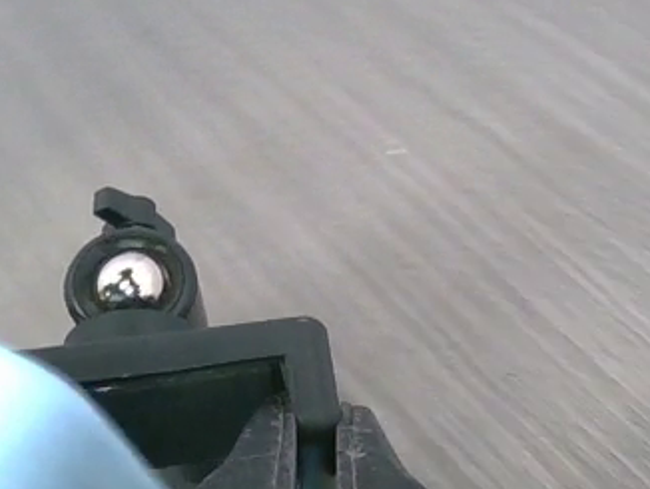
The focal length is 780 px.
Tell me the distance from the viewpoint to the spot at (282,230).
0.383 m
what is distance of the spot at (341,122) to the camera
0.415 m
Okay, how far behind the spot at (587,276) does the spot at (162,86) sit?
0.100 m
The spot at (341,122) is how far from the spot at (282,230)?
0.071 m
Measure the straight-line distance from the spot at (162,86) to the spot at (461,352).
0.229 m
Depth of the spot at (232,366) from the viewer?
0.136 m
